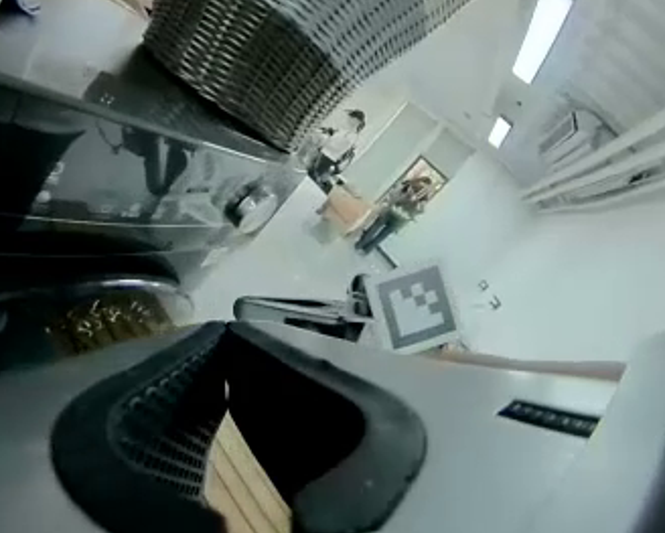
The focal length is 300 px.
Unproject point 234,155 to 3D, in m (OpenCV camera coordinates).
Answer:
(-0.088, -0.102, 0.261)

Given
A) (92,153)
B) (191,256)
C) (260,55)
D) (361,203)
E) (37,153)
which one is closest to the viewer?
(37,153)

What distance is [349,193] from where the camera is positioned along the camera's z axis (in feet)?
16.23

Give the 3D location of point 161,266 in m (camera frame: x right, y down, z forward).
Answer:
(-0.189, 0.008, 0.315)

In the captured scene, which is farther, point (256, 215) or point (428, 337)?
point (256, 215)

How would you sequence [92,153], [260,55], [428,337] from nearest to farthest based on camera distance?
[92,153] → [428,337] → [260,55]

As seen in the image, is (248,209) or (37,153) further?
(248,209)

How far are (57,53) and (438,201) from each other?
18.500 feet

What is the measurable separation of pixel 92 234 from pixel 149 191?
6.0 centimetres

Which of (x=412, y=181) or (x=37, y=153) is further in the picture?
(x=412, y=181)

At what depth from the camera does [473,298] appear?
5134 mm

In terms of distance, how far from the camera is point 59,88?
10.1 cm

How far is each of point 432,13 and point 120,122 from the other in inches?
16.55

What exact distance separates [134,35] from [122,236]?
12.92 inches

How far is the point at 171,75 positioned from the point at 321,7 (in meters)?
0.20

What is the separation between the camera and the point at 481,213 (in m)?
5.02

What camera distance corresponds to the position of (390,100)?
5184mm

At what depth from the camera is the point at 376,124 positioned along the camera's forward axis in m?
5.34

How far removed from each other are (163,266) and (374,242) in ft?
17.86

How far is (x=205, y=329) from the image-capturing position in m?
0.10

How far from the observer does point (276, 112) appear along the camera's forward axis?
34.6 centimetres

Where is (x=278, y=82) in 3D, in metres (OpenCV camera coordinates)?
(-0.053, -0.216, 0.317)

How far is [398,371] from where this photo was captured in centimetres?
8.8
